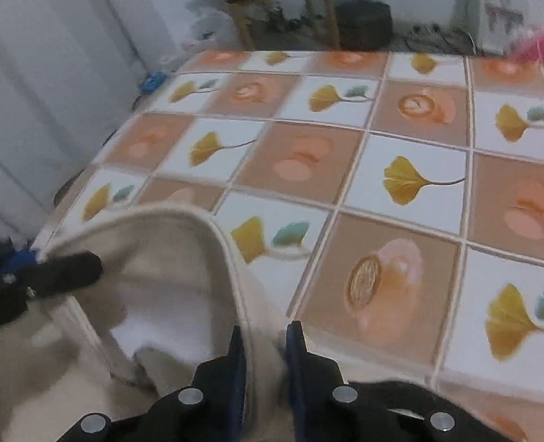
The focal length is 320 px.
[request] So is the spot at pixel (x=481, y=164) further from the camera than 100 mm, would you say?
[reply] Yes
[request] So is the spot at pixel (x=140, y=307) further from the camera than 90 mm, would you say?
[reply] Yes
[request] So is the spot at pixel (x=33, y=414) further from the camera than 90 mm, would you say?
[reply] Yes
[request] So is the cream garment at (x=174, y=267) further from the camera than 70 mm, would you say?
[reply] Yes
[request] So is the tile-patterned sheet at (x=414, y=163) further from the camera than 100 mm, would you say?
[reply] Yes
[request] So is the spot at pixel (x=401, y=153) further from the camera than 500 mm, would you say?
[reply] No
